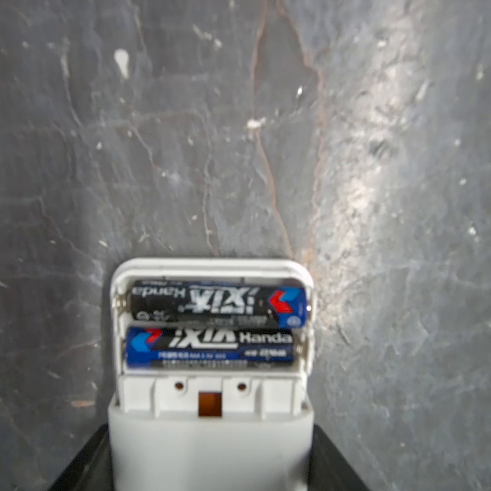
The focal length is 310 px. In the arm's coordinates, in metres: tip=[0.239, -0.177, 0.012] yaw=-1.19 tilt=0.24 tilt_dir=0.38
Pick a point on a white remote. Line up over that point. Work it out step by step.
White remote: pixel (210, 478)
Going straight down, the gripper lands at: (205, 446)
Offset right in the image ≈ 0.002 m
Offset up in the image ≈ 0.005 m (as if seen from straight overhead; perspective puts the point's pixel below the landing spot)
Image right, in the arm's axes = (cos(yaw), sin(yaw)) = (cos(-1.19), sin(-1.19)) = (0.372, -0.928)
Image up, in the arm's axes = (-sin(yaw), cos(yaw)) = (0.928, 0.372)
Move = offset right · image right + offset up · image up = 0.002 · (0.372, -0.928) + 0.005 · (0.928, 0.372) = (0.005, 0.000) m
Goal = tip + move = (0.239, -0.177) + (0.005, 0.000) = (0.244, -0.177) m
Length of the move = √(0.005² + 0.000²) = 0.005 m
Lined up before moving (within 0.02 m)? 0.005 < 0.02, so yes
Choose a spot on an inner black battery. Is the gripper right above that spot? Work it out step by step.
Inner black battery: pixel (210, 346)
Going straight down, the gripper lands at: (205, 446)
Offset right in the image ≈ 0.001 m
Offset up in the image ≈ 0.036 m
Image right, in the arm's axes = (cos(yaw), sin(yaw)) = (cos(-1.19), sin(-1.19)) = (0.372, -0.928)
Image up, in the arm's axes = (-sin(yaw), cos(yaw)) = (0.928, 0.372)
Move = offset right · image right + offset up · image up = 0.001 · (0.372, -0.928) + 0.036 · (0.928, 0.372) = (0.034, 0.012) m
Goal = tip + move = (0.239, -0.177) + (0.034, 0.012) = (0.273, -0.165) m
Length of the move = √(0.034² + 0.012²) = 0.036 m
Lined up (within 0.02 m)? 0.036 ≥ 0.02, so no
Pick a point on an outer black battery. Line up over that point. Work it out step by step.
Outer black battery: pixel (215, 305)
Going straight down, the gripper lands at: (205, 446)
Offset right in the image ≈ 0.003 m
Offset up in the image ≈ 0.045 m
Image right, in the arm's axes = (cos(yaw), sin(yaw)) = (cos(-1.19), sin(-1.19)) = (0.372, -0.928)
Image up, in the arm's axes = (-sin(yaw), cos(yaw)) = (0.928, 0.372)
Move = offset right · image right + offset up · image up = 0.003 · (0.372, -0.928) + 0.045 · (0.928, 0.372) = (0.043, 0.014) m
Goal = tip + move = (0.239, -0.177) + (0.043, 0.014) = (0.282, -0.163) m
Length of the move = √(0.043² + 0.014²) = 0.045 m
Lined up before moving (within 0.02 m)? 0.045 ≥ 0.02, so no
